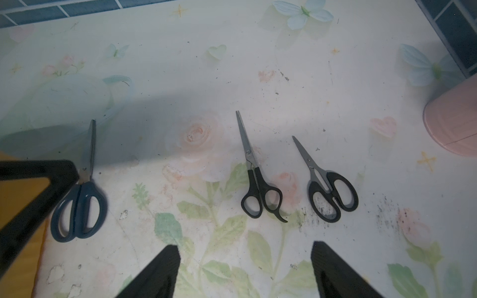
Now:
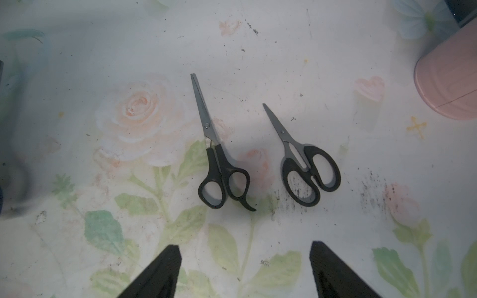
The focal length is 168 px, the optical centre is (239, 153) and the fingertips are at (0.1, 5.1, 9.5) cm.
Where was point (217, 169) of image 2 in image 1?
[255, 186]
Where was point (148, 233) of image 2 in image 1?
[201, 234]
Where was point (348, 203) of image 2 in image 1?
[365, 222]
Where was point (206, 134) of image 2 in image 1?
[247, 159]
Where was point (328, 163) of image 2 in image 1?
[348, 187]
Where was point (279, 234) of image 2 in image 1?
[305, 244]
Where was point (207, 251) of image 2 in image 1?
[247, 252]
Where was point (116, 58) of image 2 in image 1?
[180, 97]
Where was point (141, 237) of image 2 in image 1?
[196, 236]
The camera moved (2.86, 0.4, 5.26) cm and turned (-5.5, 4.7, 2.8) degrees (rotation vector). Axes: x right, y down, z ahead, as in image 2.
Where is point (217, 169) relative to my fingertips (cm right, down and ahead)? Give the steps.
Same point in image 1: (255, 186)
Lens distortion: small
Without the rotation = (255, 186) rotated by (5.5, -4.7, -2.8) degrees = (242, 169)
Shift in x = 242 - 217 = 25 px
Pixels from centre = 242 - 239 = 3 px
Depth = (focal length * move right - pixels from centre * move ahead) / shift = (168 * 2.86 - 3 * 5.26) / 25 = (480.48 - 15.78) / 25 = 464.7 / 25 = 18.6 cm
Right of the camera = (x - centre x) * depth / focal length = (217 - 239) * 18.6 / 168 = -2.4 cm
Down from the camera = (y - centre y) * depth / focal length = (169 - 153) * 18.6 / 168 = 1.8 cm
Offset = (right, down, depth) - fingertips = (-2.4, 1.8, 18.6) - (0.1, 5.1, 9.5) = (-2.5, -3.3, 9.1) cm
Between the fingers? no
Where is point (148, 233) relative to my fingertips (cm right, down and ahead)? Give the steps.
Same point in image 1: (201, 234)
Lens distortion: small
Without the rotation = (201, 234) rotated by (5.5, -4.7, -2.8) degrees = (192, 218)
Shift in x = 192 - 148 = 44 px
Pixels from centre = 192 - 239 = -47 px
Depth = (focal length * move right - pixels from centre * move ahead) / shift = (168 * 2.86 - (-47) * 5.26) / 44 = (480.48 - (-247.22)) / 44 = 727.7 / 44 = 16.5 cm
Right of the camera ~ -9.0 cm
Down from the camera ~ 7.4 cm
Offset = (right, down, depth) - fingertips = (-9.0, 7.4, 16.5) - (0.1, 5.1, 9.5) = (-9.1, 2.3, 7.0) cm
Between the fingers? no
